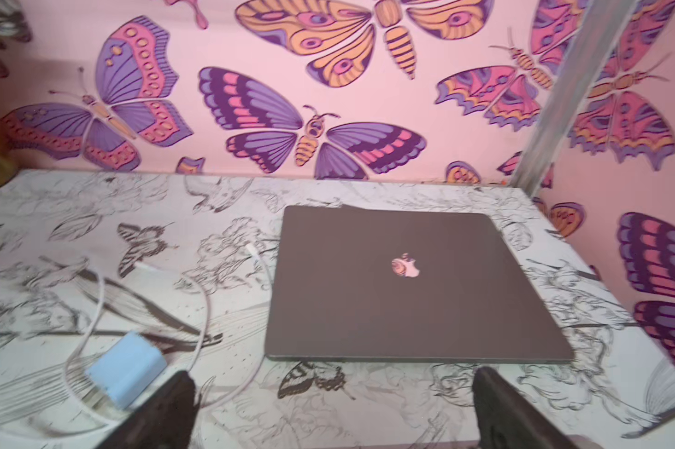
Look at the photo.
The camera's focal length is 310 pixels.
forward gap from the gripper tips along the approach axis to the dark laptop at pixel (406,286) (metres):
0.219
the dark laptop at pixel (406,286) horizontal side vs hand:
right
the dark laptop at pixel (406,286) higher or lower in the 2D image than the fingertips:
higher
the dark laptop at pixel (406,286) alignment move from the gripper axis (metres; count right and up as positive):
(0.082, -0.141)
